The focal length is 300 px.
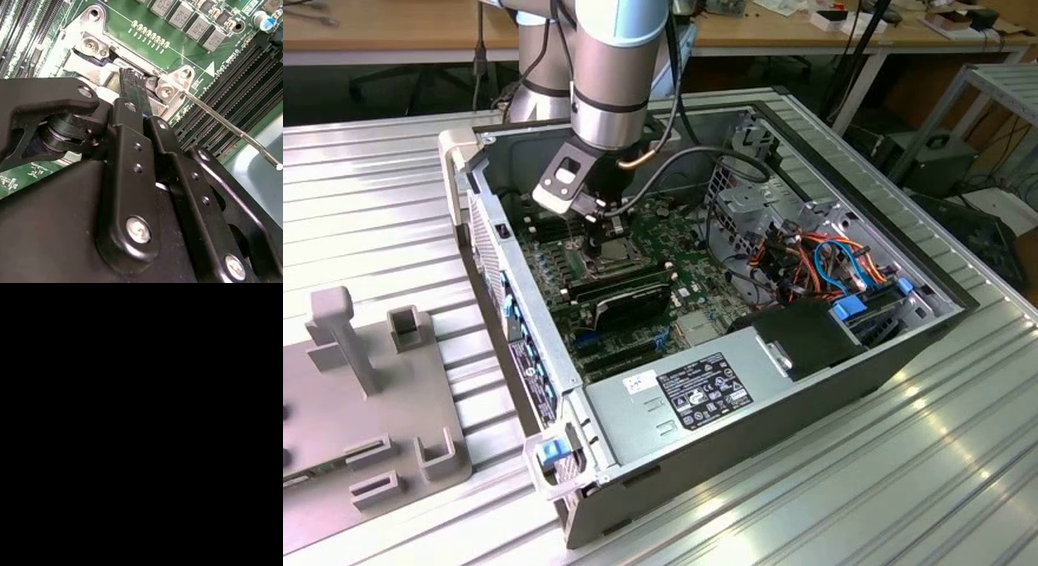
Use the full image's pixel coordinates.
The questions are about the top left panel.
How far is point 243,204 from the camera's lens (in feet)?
0.377

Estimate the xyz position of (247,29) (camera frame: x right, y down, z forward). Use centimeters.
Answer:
(5.2, -5.6, 15.4)

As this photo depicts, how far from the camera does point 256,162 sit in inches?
7.59

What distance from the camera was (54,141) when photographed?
0.372 feet

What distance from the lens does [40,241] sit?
5.9cm

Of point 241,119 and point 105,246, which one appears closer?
point 105,246

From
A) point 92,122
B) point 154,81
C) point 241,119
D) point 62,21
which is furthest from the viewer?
point 241,119

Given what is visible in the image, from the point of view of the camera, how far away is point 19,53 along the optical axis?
14.6cm

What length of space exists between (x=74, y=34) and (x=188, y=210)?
0.103 metres

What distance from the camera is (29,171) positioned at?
0.196 m

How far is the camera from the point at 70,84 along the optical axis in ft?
0.377

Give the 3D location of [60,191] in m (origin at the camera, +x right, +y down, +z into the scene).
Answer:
(-0.020, 0.013, 0.074)

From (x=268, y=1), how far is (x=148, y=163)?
10.5 centimetres

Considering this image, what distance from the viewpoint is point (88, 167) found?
0.088 metres

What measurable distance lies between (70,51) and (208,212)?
10.4 cm

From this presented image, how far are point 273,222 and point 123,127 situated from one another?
65 millimetres

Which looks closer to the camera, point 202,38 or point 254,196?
point 202,38

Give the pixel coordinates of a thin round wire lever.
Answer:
(227,127)
